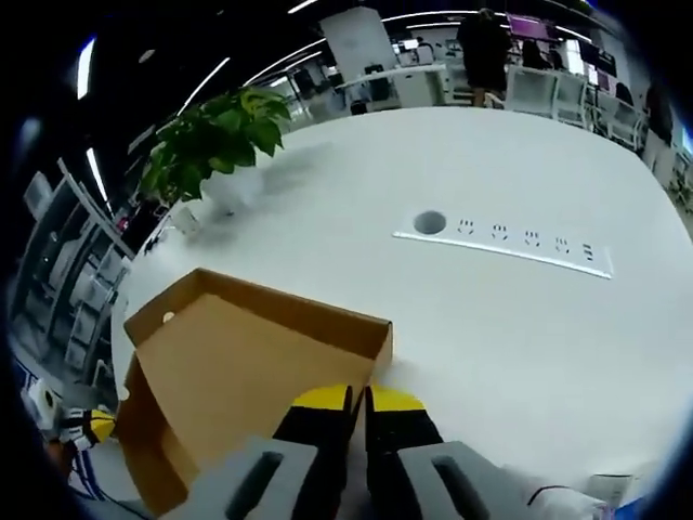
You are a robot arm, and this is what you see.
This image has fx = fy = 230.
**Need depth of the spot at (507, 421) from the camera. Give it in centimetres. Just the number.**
12.4

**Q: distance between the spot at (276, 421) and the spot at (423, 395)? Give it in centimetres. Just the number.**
11.5

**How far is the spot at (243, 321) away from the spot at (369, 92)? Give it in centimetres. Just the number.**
443.2

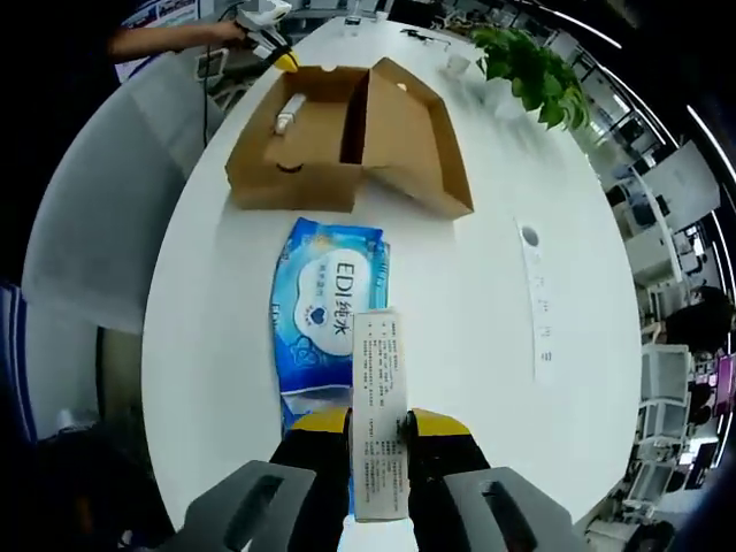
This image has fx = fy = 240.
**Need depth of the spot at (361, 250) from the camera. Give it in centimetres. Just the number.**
25.8

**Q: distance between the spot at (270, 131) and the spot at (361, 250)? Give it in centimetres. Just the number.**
27.2

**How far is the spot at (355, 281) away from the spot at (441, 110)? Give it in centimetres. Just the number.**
37.9

